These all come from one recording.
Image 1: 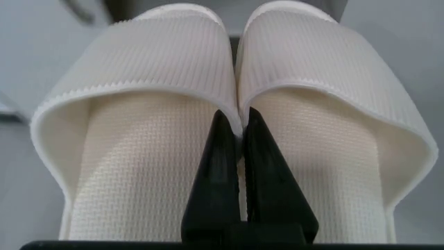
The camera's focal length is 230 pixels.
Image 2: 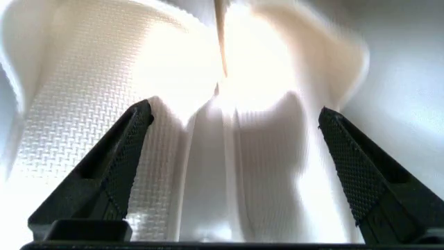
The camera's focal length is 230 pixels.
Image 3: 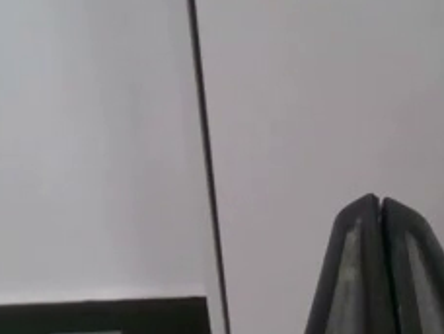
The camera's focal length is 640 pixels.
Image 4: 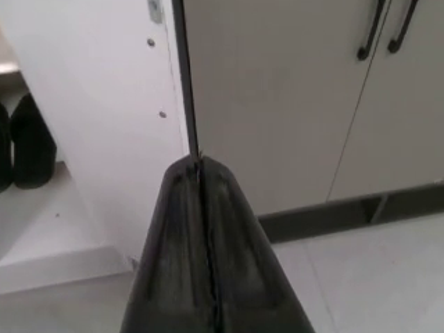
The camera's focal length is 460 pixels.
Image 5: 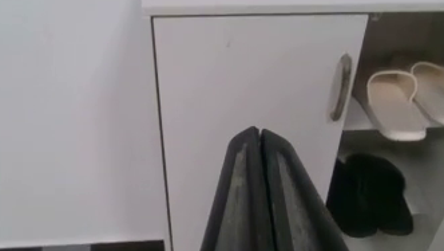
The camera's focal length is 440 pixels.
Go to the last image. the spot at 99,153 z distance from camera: 1.05 m
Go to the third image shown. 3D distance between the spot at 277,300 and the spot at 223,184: 0.11 m
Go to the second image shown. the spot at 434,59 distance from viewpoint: 0.27 m
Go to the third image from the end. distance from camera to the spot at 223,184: 0.37 m
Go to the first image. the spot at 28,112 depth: 0.40 m
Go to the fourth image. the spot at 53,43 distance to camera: 0.50 m
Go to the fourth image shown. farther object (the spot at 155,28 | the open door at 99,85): the open door at 99,85
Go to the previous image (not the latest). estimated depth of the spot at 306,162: 0.96 m
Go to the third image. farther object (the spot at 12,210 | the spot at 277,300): the spot at 12,210
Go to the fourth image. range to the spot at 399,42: 0.73 m
